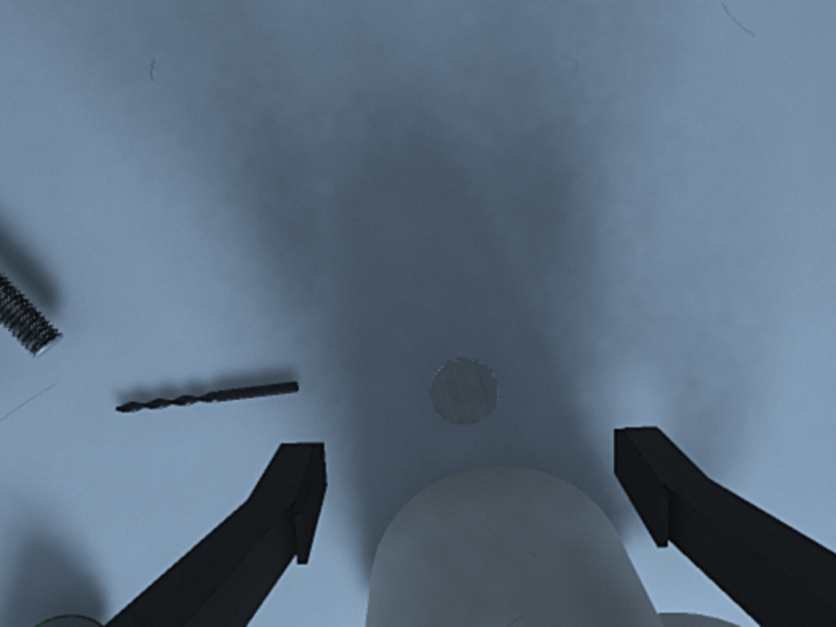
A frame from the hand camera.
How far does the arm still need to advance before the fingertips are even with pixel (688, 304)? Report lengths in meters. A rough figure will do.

Projected onto the approach axis, the distance from the fingertips to pixel (688, 304) comes to 0.03 meters.

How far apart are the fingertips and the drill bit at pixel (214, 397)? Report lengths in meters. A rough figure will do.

The distance separating the drill bit at pixel (214, 397) from the fingertips is 0.08 meters.

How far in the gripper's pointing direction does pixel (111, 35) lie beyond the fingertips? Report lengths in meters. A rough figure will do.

Along the gripper's pointing direction, pixel (111, 35) lies ahead of the fingertips by 0.03 meters.

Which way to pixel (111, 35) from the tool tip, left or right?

Relative to my fingers, pixel (111, 35) is on my left.

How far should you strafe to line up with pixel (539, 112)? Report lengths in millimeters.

The left-right offset of pixel (539, 112) with respect to the end effector is 21 millimeters to the right.

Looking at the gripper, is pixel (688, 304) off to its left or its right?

Aligning the TCP with pixel (688, 304) requires a shift to the right.

